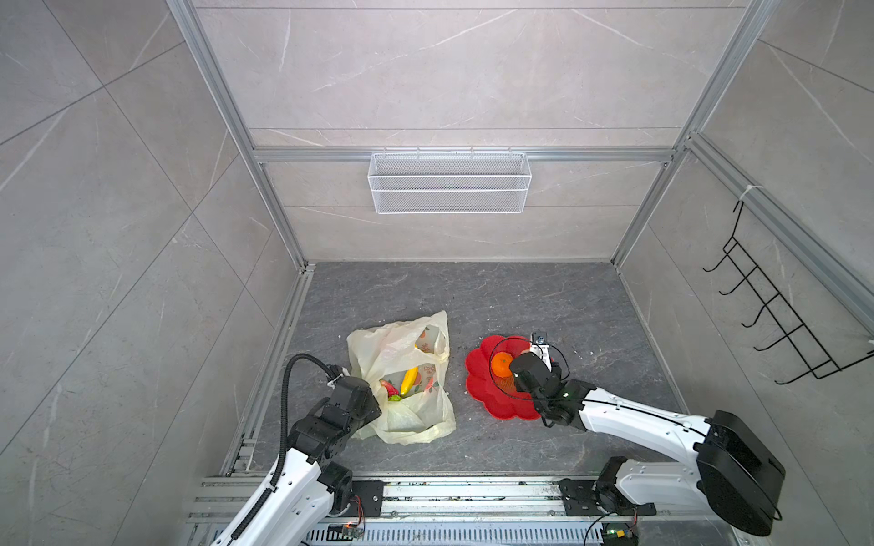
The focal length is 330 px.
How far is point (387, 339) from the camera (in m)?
0.861
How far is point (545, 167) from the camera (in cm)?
98.6
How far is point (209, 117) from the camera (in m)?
0.802
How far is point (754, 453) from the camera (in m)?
0.435
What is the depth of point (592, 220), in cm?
112.9
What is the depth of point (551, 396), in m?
0.647
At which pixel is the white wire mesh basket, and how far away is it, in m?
(397, 187), 0.952 m
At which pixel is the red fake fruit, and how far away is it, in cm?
(391, 391), 89.2 cm
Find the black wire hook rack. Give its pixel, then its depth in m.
(822, 366), 0.589 m
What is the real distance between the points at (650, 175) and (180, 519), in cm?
148.6
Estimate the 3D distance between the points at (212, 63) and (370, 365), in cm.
78.6
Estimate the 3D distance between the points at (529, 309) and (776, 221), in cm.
61.2
